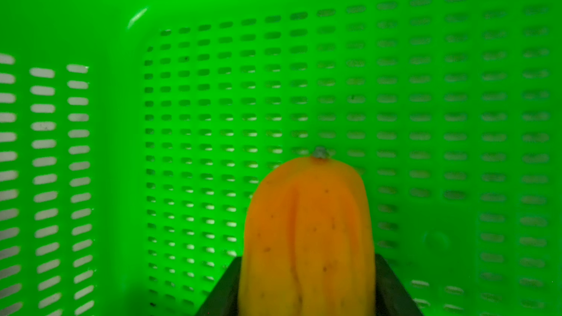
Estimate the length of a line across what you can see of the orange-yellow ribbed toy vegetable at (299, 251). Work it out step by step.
Physical size ~ 3.9 cm
Opposite edges: (244, 251), (373, 251)
Size in the image = 373 - 244 = 129 px
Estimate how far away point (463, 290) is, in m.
0.094
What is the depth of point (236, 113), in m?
0.119
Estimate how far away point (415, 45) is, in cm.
9.6
